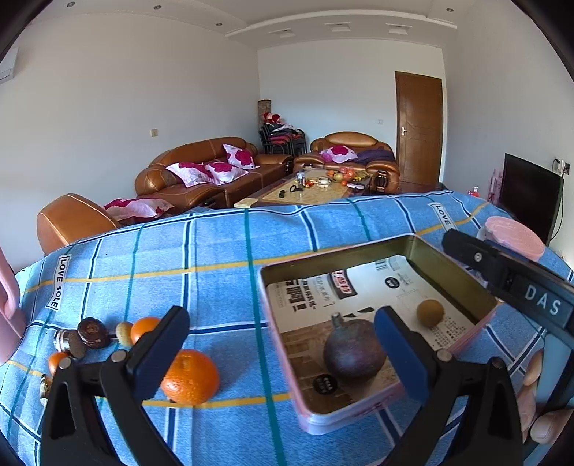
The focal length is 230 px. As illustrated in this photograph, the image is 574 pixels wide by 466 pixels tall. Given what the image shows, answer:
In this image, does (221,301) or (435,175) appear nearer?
(221,301)

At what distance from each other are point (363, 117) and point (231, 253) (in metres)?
4.09

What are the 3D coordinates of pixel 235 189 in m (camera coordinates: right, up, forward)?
(-0.512, 0.437, 2.177)

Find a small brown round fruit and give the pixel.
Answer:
(430,311)

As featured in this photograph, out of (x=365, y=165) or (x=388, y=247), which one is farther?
(x=365, y=165)

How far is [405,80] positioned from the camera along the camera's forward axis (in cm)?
288.0

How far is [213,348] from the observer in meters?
0.17

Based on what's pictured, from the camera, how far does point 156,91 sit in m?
1.93

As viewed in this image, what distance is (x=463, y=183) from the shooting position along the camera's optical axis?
8.227ft

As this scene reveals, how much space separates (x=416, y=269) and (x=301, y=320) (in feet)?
0.55

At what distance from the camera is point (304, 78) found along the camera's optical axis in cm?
348.0

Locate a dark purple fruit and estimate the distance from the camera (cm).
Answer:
(349, 356), 12.4 cm

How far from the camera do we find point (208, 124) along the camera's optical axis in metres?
2.85

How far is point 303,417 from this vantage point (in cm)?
9.3

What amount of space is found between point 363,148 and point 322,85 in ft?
4.87

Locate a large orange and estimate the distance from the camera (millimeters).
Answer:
[190, 376], 121 millimeters

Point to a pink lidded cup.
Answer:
(514, 237)

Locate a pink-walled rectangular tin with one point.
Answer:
[287,375]

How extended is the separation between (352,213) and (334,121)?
13.112 feet

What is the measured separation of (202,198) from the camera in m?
1.81

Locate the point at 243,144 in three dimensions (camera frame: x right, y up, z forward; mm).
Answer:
(-660, 1372, 3233)

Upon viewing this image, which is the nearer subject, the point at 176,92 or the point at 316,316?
the point at 316,316
